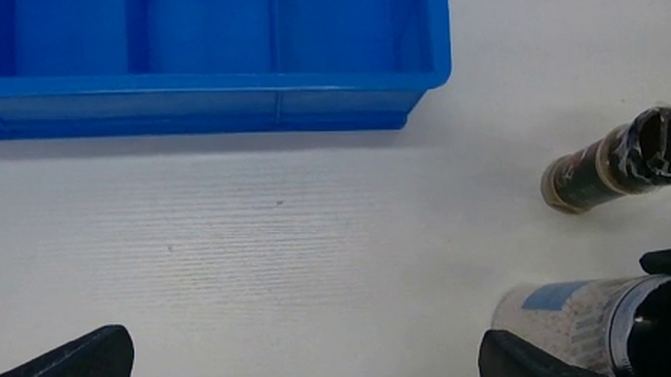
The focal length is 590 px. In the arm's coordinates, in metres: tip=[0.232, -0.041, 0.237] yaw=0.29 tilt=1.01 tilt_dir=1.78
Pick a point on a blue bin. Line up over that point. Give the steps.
Blue bin: pixel (154, 104)
Where the gripper would land: (274, 344)
Offset right in the picture ≈ -0.070 m
Offset up in the picture ≈ 0.129 m
Picture right, in the arm's axes = (cos(yaw), sin(yaw)) = (cos(0.29), sin(0.29)) = (0.958, 0.286)
Picture up, in the arm's axes = (-sin(yaw), cos(yaw)) = (-0.286, 0.958)
Move = offset right · picture right + offset up · picture up = -0.070 · (0.958, 0.286) + 0.129 · (-0.286, 0.958) = (-0.104, 0.104) m
New position = tip + move = (0.232, -0.041) + (-0.104, 0.104) = (0.128, 0.063) m
Distance to move = √((-0.104)² + 0.104²) = 0.147 m
Lined up to begin with (within 0.02 m)? 0.147 ≥ 0.02, so no
